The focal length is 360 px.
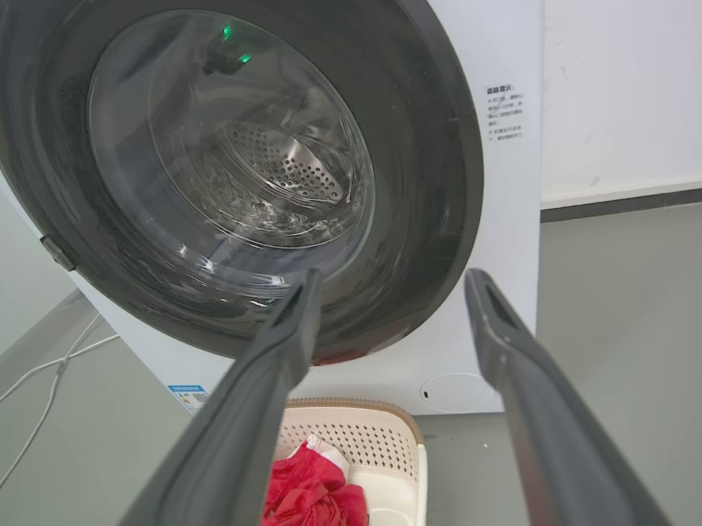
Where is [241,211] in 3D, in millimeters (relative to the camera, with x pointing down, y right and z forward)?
(-65, -136, 469)

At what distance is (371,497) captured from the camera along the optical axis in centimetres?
55.8

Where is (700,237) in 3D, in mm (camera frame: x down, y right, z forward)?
(-60, 836, 774)

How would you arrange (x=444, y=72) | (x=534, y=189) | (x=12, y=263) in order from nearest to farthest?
(x=444, y=72), (x=534, y=189), (x=12, y=263)

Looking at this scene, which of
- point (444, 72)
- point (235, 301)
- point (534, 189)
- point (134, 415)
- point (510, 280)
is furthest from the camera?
point (134, 415)

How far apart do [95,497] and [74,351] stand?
582 millimetres

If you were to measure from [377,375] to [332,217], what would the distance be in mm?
267

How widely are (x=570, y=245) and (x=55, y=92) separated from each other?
101.5cm

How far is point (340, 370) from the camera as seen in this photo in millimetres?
563

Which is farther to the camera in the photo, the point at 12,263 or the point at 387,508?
the point at 12,263

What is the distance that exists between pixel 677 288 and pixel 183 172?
0.93 meters

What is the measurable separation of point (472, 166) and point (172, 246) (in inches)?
14.94

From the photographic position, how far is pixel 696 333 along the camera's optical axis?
594 millimetres

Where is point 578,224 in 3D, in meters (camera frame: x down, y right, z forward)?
(-0.108, 0.633, 0.952)

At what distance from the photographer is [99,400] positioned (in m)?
0.94

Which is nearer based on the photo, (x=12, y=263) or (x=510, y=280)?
(x=510, y=280)

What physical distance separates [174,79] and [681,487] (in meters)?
0.79

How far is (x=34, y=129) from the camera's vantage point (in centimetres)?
38.2

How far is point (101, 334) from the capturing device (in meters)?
1.18

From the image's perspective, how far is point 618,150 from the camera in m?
0.86

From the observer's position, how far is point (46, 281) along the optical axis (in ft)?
4.05

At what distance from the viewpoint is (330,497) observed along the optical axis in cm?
50.1

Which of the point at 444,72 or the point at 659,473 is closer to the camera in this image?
the point at 444,72
